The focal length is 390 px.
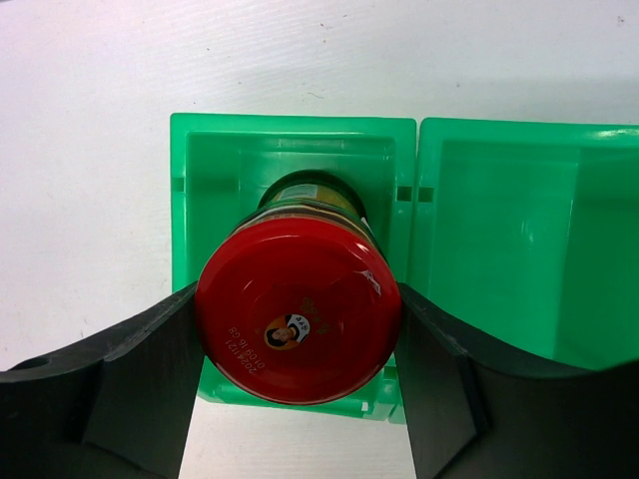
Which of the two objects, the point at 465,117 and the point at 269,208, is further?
the point at 465,117

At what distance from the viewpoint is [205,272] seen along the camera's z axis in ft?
0.39

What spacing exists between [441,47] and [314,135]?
11.9cm

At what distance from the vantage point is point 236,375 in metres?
0.12

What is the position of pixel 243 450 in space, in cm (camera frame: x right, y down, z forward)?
(-5.5, 15.8, 29.8)

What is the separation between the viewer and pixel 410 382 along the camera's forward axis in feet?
0.39

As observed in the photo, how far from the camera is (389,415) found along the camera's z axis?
0.22 metres

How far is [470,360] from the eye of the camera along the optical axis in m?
0.08

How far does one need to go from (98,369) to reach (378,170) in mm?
164

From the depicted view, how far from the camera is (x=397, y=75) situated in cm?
24.9

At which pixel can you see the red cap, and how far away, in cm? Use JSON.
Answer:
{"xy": [298, 309], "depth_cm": 11.8}

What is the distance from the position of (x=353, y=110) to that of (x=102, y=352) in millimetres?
219

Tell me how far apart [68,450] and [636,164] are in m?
0.25

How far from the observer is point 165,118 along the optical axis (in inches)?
10.66

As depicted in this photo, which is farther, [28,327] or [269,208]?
[28,327]

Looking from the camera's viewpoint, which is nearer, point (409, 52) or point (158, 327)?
point (158, 327)

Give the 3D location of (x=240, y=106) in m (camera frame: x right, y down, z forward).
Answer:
(-0.051, -0.095, 0.264)

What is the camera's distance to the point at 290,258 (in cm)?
11.5
